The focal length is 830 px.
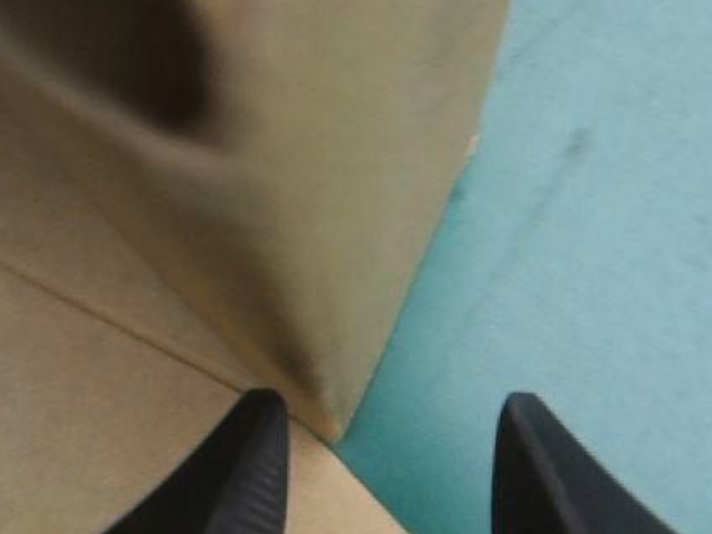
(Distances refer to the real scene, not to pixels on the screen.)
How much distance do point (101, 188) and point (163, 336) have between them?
43 millimetres

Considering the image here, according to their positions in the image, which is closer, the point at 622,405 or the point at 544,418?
the point at 544,418

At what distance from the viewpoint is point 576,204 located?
0.23m

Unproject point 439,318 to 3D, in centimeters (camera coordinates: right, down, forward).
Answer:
(2.2, 1.4, 22.2)

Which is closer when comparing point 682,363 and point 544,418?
point 544,418

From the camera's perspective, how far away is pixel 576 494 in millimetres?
91

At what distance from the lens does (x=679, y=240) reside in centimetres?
22.4

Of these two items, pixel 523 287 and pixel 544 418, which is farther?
pixel 523 287

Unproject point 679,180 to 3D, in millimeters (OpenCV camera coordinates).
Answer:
(89, -24, 227)

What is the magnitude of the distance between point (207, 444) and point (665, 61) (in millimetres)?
189

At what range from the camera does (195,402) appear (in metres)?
0.22

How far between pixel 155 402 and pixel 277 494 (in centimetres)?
11.7

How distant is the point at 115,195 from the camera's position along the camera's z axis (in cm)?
22.2

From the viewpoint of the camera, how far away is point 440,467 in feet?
0.70

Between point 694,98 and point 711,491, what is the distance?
107 mm

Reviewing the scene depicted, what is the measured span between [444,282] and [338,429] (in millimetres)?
48

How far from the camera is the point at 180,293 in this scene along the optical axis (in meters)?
0.22

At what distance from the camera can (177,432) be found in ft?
0.72

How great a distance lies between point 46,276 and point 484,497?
0.13m

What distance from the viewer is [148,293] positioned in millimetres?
227

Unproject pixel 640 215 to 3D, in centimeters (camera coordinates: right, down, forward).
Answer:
(7.8, -1.4, 22.6)
